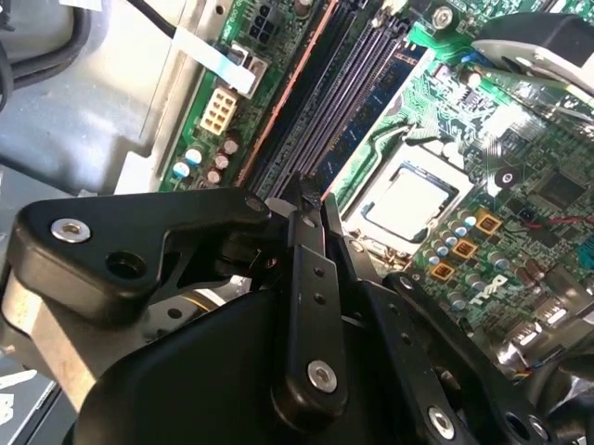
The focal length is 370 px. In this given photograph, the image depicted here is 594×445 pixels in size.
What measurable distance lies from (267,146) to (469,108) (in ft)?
0.317

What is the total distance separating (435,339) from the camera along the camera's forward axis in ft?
0.330

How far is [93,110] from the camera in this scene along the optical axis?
0.192 meters

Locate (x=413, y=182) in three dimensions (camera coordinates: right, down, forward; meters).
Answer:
(0.060, -0.020, 0.186)

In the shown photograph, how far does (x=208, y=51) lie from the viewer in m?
0.146

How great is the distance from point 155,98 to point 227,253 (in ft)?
0.397

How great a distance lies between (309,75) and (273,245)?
0.089 m

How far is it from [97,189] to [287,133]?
0.396ft

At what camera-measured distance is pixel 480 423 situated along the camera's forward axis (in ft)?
0.259

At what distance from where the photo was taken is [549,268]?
21.7 centimetres

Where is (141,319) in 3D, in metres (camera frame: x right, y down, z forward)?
(-0.030, 0.019, 0.072)

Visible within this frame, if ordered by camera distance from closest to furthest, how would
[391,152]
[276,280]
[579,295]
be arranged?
[276,280] → [391,152] → [579,295]

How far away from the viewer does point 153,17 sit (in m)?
0.147

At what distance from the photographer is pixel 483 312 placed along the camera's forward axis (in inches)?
9.27

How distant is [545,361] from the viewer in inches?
7.48

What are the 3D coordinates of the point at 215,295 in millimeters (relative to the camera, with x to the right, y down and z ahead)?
(-50, 46, 231)

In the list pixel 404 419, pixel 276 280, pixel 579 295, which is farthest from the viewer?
pixel 579 295

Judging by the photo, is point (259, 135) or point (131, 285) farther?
point (259, 135)

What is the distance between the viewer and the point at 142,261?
0.072m

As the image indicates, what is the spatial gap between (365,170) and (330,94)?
0.043 m

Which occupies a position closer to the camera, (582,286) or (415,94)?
(415,94)

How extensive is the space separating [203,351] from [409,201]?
0.151 m

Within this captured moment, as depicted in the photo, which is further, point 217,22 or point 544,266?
point 544,266
